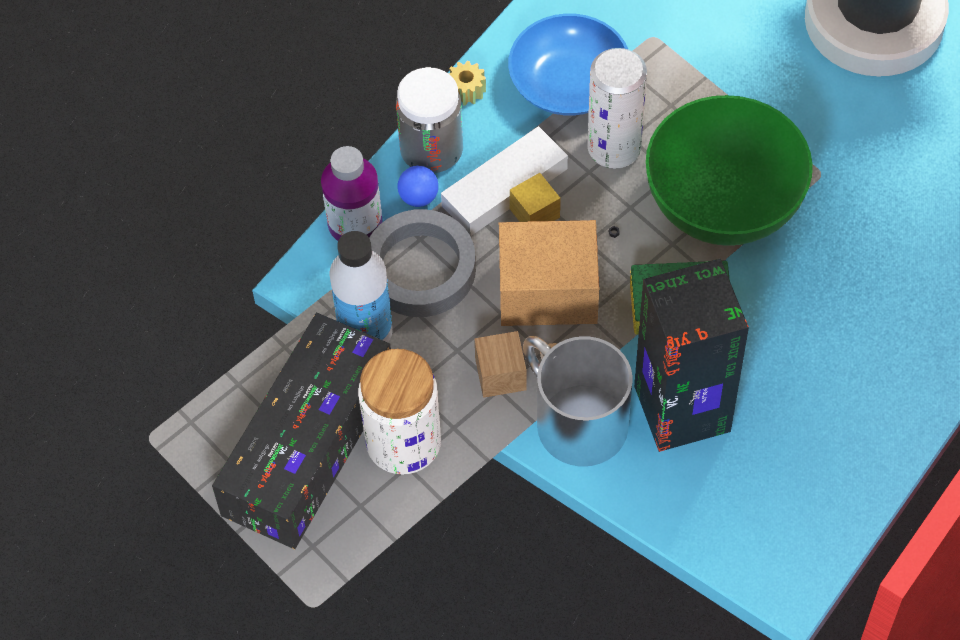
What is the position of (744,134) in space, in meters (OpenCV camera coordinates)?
(0.258, -0.181, 2.162)

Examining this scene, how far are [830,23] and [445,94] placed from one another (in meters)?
0.408

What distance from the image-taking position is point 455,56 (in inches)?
122.49

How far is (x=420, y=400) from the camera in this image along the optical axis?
1.918 meters

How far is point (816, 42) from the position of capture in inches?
88.03

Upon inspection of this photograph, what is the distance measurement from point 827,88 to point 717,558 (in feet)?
1.728

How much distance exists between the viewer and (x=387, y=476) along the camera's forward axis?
6.629 feet

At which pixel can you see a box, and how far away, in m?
(689,354), 1.875 m

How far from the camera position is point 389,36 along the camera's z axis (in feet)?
10.272

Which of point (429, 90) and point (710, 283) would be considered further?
point (429, 90)

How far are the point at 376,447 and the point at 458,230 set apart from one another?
0.252 metres

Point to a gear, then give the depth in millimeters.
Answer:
[469, 81], 2231 millimeters

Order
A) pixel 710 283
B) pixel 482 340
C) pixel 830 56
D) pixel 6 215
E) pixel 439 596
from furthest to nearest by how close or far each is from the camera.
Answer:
pixel 6 215, pixel 439 596, pixel 830 56, pixel 482 340, pixel 710 283

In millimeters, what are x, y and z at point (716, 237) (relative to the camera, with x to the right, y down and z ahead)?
(221, -77, 2069)

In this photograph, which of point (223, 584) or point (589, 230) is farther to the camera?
point (223, 584)

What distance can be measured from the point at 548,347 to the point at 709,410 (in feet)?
0.507

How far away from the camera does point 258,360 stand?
208.3cm

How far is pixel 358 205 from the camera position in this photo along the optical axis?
6.835 ft

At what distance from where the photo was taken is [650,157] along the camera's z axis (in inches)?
83.26
